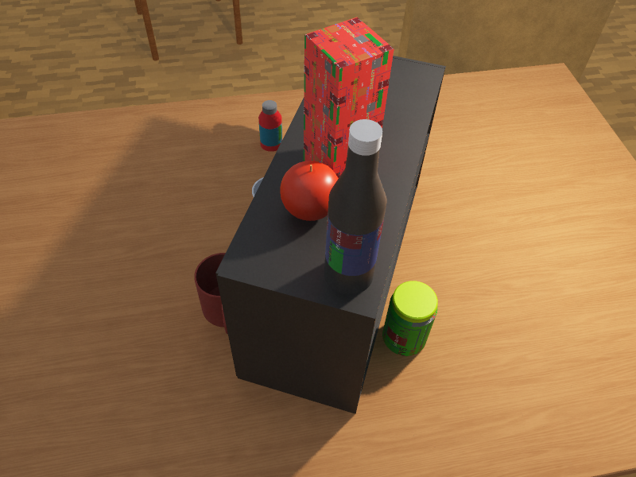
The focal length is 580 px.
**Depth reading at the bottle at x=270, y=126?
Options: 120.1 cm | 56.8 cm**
120.1 cm

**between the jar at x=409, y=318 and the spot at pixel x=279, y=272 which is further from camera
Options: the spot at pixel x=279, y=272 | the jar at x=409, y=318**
the jar at x=409, y=318

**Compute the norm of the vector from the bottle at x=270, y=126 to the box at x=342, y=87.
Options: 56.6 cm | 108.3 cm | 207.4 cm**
56.6 cm

